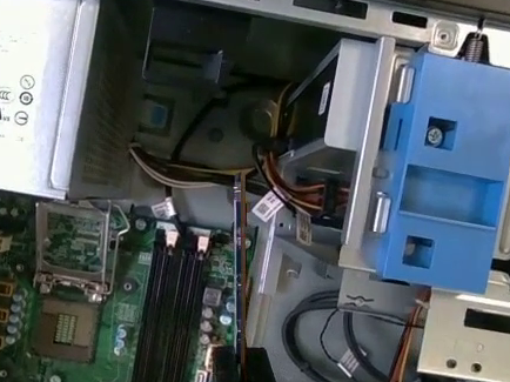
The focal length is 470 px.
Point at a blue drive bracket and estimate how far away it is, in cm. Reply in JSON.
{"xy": [449, 139], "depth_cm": 16.8}
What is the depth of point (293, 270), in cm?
33.6
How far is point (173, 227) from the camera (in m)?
0.31
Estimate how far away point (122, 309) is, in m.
0.32
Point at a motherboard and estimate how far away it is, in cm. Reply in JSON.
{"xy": [32, 297], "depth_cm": 31.7}
